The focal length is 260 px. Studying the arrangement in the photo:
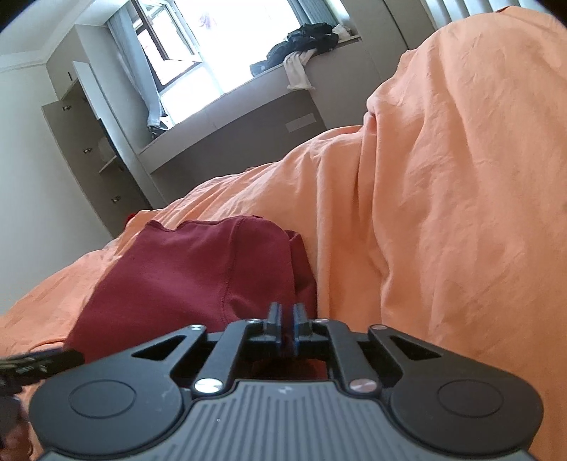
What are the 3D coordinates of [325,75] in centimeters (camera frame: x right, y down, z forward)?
(23.5, -109.2, 138.9)

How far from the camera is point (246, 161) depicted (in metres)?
2.306

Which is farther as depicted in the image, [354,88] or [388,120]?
[354,88]

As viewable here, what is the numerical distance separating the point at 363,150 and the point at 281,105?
6.601ft

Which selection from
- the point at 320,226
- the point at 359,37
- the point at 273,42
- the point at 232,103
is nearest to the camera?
the point at 320,226

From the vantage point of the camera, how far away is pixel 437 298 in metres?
0.130

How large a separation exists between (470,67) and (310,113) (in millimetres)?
2006

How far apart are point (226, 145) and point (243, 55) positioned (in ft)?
3.092

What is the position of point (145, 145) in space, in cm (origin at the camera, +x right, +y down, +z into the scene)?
(-120.2, -87.0, 187.4)

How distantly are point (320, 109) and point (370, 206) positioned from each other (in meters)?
1.541

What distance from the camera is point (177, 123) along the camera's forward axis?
165.8 centimetres

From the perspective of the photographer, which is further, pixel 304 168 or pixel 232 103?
pixel 232 103

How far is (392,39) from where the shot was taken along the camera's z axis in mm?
1188

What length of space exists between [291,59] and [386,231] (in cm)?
160.9

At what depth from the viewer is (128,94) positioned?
1.745 meters

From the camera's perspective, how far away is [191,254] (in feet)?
0.662

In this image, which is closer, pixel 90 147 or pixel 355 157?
pixel 355 157

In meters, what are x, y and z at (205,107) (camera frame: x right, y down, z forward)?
(-0.573, -0.982, 1.577)

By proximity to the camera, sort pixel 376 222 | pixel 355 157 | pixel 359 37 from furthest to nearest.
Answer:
pixel 359 37
pixel 355 157
pixel 376 222

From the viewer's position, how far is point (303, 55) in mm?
1301

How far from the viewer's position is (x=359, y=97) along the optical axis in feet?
4.772

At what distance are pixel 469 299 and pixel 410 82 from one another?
468 millimetres

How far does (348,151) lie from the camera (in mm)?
307
